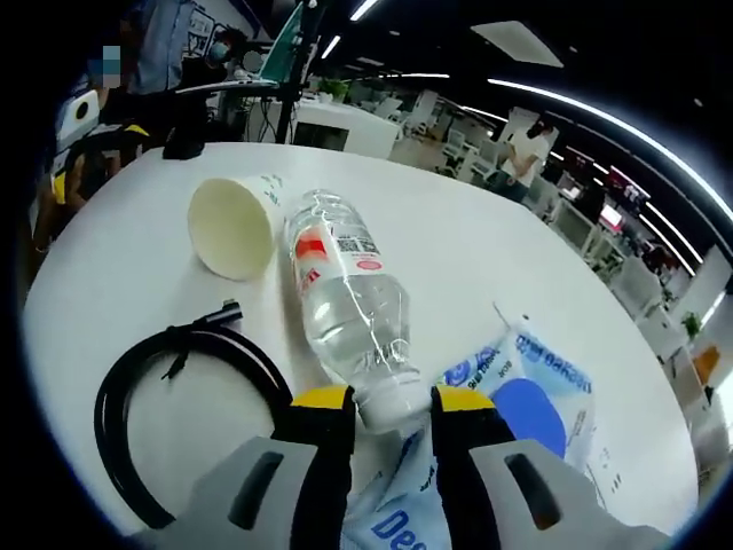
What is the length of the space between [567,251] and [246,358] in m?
0.793

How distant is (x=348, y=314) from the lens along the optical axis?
0.117 m

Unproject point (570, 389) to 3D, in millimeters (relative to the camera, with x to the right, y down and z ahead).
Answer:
(150, 92, 146)

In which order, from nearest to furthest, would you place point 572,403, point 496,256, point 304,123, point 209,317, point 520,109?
point 209,317, point 572,403, point 496,256, point 304,123, point 520,109

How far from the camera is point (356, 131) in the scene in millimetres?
1614

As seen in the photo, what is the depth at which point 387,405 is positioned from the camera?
0.093 meters

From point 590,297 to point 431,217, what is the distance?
394mm

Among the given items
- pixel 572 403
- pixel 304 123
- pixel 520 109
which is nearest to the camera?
pixel 572 403

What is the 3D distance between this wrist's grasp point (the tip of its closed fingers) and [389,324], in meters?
0.036

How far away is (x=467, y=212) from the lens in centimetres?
45.7

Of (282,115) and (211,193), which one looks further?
(282,115)

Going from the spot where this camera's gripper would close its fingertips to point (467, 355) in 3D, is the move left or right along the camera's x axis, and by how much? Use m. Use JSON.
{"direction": "right", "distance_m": 0.050}

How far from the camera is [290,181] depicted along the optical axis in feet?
1.039

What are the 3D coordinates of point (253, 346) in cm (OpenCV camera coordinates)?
(-7.6, 3.7, 11.4)

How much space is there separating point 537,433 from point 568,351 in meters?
0.165

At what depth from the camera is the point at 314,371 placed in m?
0.135

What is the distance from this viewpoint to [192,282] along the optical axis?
14.4cm

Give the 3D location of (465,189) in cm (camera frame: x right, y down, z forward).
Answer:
(20.4, -24.5, 61.9)

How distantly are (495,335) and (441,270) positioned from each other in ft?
0.299

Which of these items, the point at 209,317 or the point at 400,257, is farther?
the point at 400,257

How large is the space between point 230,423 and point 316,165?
0.420 metres

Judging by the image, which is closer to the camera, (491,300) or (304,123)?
(491,300)

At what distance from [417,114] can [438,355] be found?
5.594 meters

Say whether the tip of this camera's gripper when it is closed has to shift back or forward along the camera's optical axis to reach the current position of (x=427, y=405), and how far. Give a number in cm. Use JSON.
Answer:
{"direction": "back", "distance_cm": 3.2}

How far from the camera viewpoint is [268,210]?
5.26 inches

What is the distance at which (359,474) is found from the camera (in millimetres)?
95

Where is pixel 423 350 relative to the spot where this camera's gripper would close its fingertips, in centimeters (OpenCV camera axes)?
(1.2, -0.2, 4.7)
